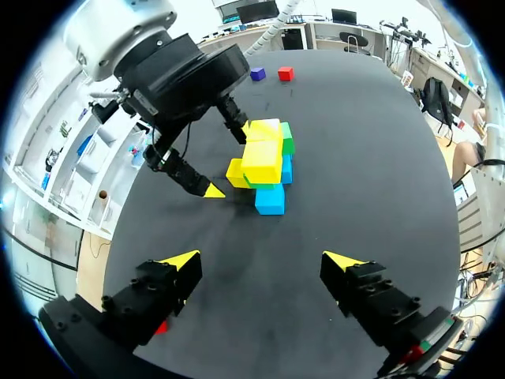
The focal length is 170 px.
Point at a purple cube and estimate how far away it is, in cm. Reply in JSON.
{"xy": [258, 74], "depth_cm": 36.6}
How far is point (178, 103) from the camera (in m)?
0.091
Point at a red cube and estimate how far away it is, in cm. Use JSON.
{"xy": [286, 73], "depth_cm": 32.9}
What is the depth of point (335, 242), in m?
0.175
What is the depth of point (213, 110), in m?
0.361
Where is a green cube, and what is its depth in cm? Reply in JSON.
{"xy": [288, 145], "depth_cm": 19.5}
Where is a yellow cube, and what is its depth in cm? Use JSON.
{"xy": [233, 174], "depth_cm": 21.8}
